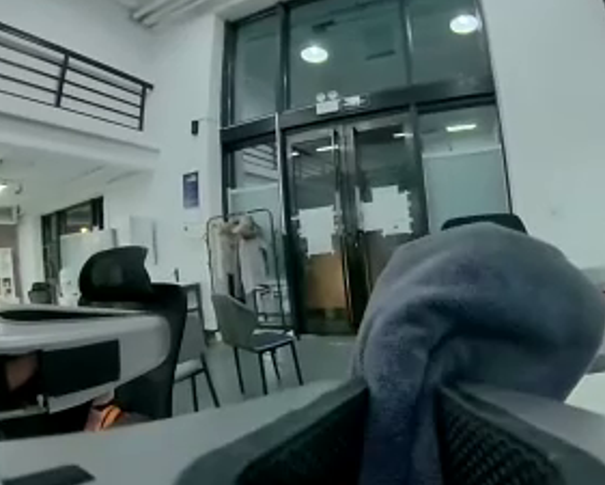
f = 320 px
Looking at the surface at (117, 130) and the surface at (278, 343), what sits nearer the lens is the surface at (278, 343).
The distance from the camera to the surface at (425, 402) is 0.3 feet.
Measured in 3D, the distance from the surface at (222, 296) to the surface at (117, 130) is 10.9 feet.
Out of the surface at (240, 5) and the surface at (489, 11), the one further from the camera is the surface at (240, 5).
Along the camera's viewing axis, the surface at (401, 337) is 0.3 feet out.
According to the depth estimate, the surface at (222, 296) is 7.6 feet from the camera.
